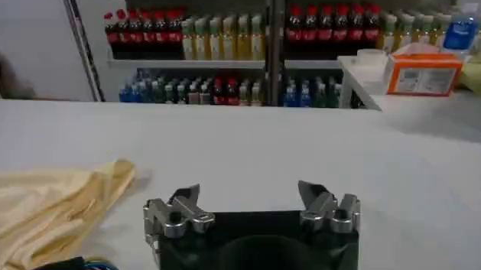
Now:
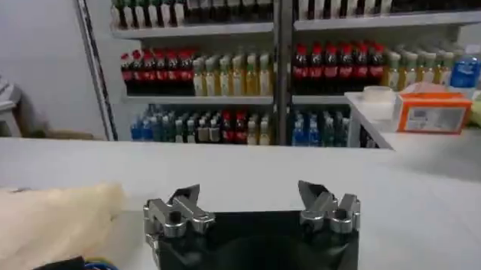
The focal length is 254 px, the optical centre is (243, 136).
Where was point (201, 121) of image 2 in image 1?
[192, 87]
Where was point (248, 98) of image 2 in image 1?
[239, 62]
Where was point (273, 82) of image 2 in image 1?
[265, 46]
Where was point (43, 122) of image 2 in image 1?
[27, 89]
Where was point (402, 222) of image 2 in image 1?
[383, 176]
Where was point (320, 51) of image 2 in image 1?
[315, 13]
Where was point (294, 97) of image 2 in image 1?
[286, 61]
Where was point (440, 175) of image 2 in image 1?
[425, 134]
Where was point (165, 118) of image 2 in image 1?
[154, 83]
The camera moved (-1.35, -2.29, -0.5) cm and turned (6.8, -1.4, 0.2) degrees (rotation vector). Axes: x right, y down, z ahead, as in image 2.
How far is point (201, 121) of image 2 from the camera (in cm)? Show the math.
Same point in image 1: (192, 87)
Lens distortion: small
With the camera's turn undone = (192, 87) rotated by (-6.8, 1.4, -0.2) degrees = (199, 118)
Disparity in y = 118 - 121 = -3 px, too small to triangulate
Estimated depth ~ 145.9 cm
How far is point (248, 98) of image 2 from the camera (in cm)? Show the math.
Same point in image 1: (239, 62)
Lens distortion: small
With the camera's turn undone = (239, 62) rotated by (-6.8, 1.4, -0.2) degrees = (245, 94)
Disparity in y = 94 - 98 = -4 px, too small to triangulate
Estimated depth ~ 133.3 cm
